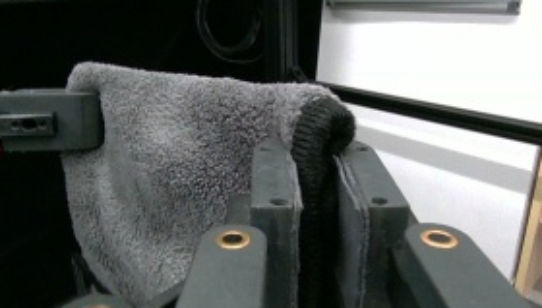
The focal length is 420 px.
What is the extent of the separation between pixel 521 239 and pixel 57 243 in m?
1.380

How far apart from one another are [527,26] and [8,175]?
1.384 meters

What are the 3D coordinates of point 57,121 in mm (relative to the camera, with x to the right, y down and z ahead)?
(-89, -14, 175)

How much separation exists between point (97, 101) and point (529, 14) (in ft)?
3.913

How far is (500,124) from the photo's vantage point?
906 mm

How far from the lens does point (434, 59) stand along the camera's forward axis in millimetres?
1259

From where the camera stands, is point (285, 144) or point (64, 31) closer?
point (285, 144)

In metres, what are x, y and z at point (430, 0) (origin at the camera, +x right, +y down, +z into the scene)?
(0.460, -0.440, 1.195)

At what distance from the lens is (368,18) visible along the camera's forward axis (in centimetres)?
137.7

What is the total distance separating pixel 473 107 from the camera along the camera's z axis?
122.2 centimetres

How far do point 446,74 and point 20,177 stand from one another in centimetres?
122.3

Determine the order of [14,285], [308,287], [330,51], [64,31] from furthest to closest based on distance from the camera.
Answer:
[330,51] → [14,285] → [64,31] → [308,287]

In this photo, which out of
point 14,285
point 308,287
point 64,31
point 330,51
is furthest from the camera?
point 330,51

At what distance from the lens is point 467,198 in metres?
1.328

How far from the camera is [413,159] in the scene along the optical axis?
56.40 inches

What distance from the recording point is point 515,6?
3.478ft

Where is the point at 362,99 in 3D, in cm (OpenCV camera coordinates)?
(25.6, -15.1, 116.8)

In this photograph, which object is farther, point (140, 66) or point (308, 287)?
point (140, 66)

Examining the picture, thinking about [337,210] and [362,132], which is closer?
[337,210]

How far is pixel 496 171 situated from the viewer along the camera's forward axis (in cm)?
124.4

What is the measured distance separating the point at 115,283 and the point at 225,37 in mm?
1241

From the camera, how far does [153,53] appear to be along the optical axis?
1218 millimetres

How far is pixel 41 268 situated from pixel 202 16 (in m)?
0.879
